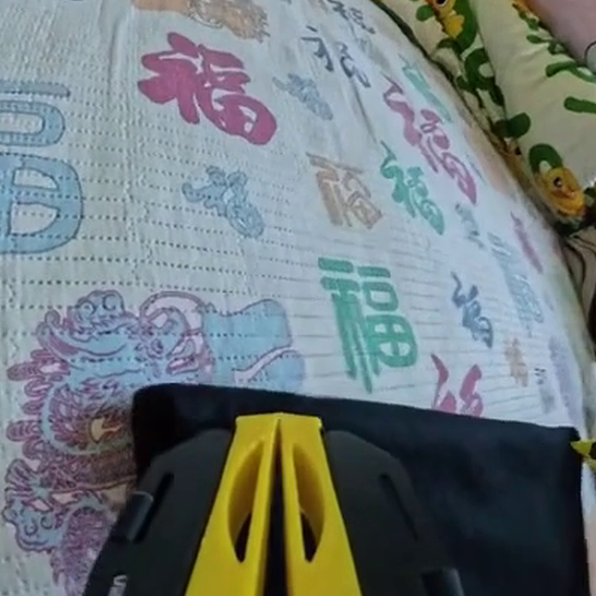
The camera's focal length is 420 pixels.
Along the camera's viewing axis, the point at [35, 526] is 15.1 centimeters out.
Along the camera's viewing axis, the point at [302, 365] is 30.0 centimeters out.
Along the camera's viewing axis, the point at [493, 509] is 35.0 centimeters out.
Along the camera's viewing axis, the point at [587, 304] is 111.4 centimeters out.
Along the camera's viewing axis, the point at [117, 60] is 32.9 centimeters out.
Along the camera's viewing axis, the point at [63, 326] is 20.7 centimeters out.
